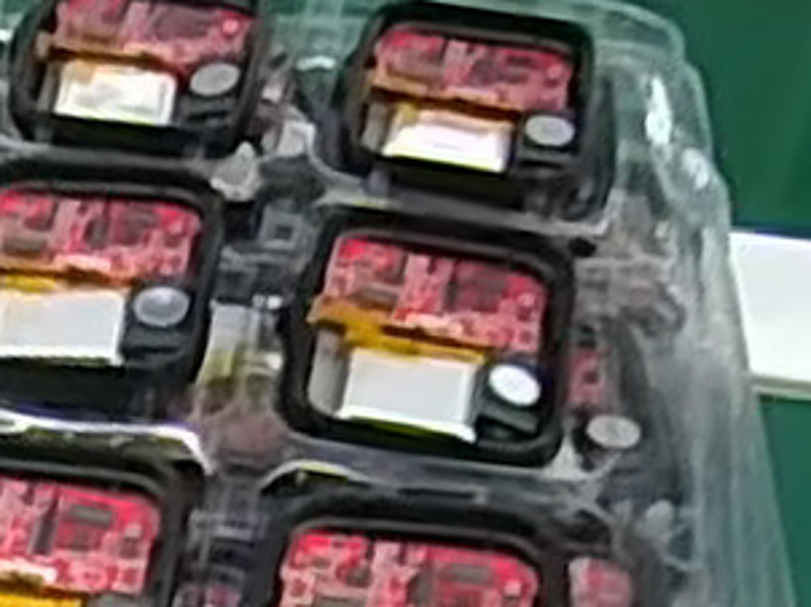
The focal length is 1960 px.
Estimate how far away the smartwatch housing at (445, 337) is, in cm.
26.7
